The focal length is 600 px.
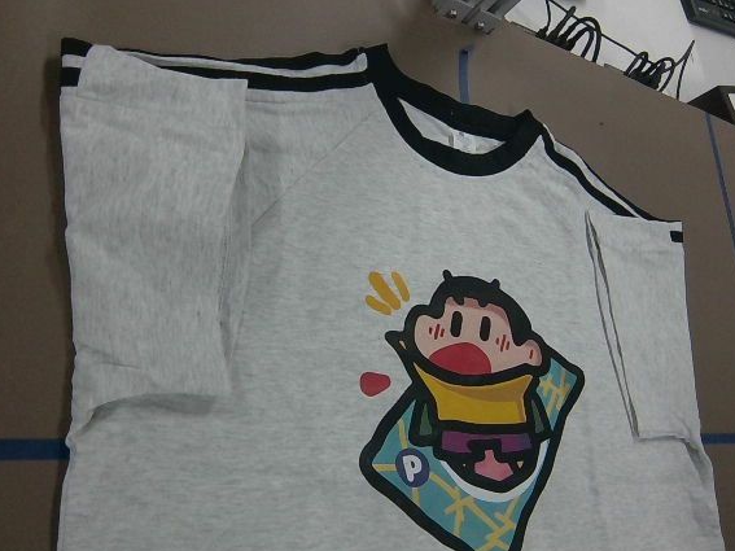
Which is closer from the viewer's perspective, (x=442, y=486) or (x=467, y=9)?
(x=442, y=486)

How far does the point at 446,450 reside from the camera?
0.415 meters

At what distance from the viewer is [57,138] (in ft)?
1.140

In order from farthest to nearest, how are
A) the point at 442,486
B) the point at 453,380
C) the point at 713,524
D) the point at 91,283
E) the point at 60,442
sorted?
the point at 713,524, the point at 453,380, the point at 442,486, the point at 91,283, the point at 60,442

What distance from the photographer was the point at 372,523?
372 mm

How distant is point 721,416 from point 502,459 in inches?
11.52

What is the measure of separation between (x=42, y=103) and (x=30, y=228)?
0.077 meters

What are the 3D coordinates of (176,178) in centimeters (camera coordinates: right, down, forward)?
(-11.3, -5.8, 36.0)

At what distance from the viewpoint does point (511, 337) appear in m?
0.475

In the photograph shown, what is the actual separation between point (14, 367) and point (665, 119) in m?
0.698

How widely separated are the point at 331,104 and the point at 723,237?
0.509 m

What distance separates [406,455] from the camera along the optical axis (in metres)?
0.398

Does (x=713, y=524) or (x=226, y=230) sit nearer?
(x=226, y=230)

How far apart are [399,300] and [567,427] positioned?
176 millimetres

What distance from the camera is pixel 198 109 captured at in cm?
37.4

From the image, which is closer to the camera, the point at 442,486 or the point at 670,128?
the point at 442,486

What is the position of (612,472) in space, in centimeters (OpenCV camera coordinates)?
(19.9, 16.0, 48.8)

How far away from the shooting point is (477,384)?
0.445 metres

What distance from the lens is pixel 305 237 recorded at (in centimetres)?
40.8

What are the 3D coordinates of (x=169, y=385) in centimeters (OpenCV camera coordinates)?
(-10.6, 5.9, 32.6)

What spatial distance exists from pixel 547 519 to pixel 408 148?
0.300 m

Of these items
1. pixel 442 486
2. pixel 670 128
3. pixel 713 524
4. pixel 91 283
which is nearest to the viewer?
pixel 91 283

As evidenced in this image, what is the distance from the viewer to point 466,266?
47.2 centimetres
